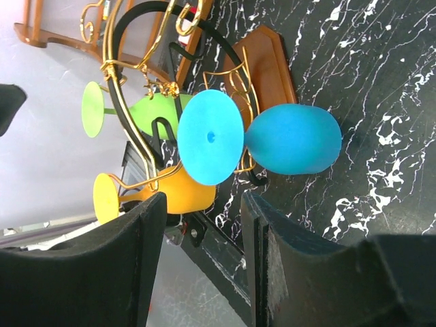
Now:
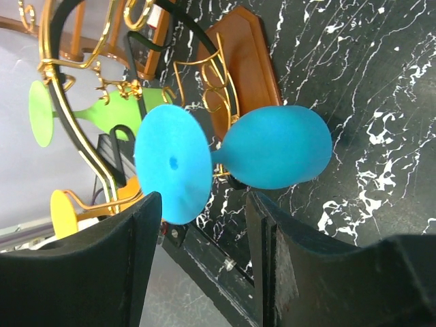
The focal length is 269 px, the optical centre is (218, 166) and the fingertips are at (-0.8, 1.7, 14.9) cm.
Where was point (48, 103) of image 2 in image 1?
[101, 99]
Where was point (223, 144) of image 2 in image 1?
[250, 131]
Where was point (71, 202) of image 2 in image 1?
[114, 183]
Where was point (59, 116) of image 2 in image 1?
[114, 106]
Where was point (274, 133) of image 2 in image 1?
[292, 122]
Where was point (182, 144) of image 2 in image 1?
[219, 122]
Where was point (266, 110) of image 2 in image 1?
[286, 105]
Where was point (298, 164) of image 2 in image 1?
[312, 151]
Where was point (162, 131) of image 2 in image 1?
[203, 112]
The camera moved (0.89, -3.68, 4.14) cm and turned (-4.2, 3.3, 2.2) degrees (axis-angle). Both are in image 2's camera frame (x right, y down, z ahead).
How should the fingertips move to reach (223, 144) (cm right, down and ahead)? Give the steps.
Same point in image 1: (250, 131)
Lens distortion: small
With the camera's turn undone = (250, 131) rotated by (4.2, -3.3, -2.2) degrees = (233, 110)
Shift in y = 110 - 144 = -34 px
Pixels from centre = 110 - 166 = -56 px
Depth = (focal length * move down - pixels from centre * move ahead) / shift = (269 * (-3.68) - (-56) * 4.14) / (-34) = (-989.92 - (-231.84)) / (-34) = -758.08 / (-34) = 22.3 cm
Right of the camera = (x - centre x) * depth / focal length = (223 - 218) * 22.3 / 269 = 0.4 cm
Down from the camera = (y - centre y) * depth / focal length = (144 - 166) * 22.3 / 269 = -1.8 cm
From the fingertips = (right, down, depth) - fingertips = (0.4, -1.8, 22.3) - (-0.8, 1.7, 14.9) = (1.2, -3.5, 7.4) cm
Would the fingertips close on that exact spot? no
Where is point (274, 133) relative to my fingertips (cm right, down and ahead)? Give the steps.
Same point in image 1: (292, 122)
Lens distortion: small
With the camera's turn undone = (292, 122) rotated by (4.2, -3.3, -2.2) degrees = (274, 100)
Shift in y = 100 - 133 = -33 px
Pixels from centre = 100 - 166 = -66 px
Depth = (focal length * move down - pixels from centre * move ahead) / shift = (269 * (-3.68) - (-66) * 4.14) / (-33) = (-989.92 - (-273.24)) / (-33) = -716.68 / (-33) = 21.7 cm
Right of the camera = (x - centre x) * depth / focal length = (274 - 218) * 21.7 / 269 = 4.5 cm
Down from the camera = (y - centre y) * depth / focal length = (133 - 166) * 21.7 / 269 = -2.7 cm
From the fingertips = (right, down, depth) - fingertips = (4.5, -2.7, 21.7) - (-0.8, 1.7, 14.9) = (5.3, -4.4, 6.8) cm
Would the fingertips close on that exact spot? no
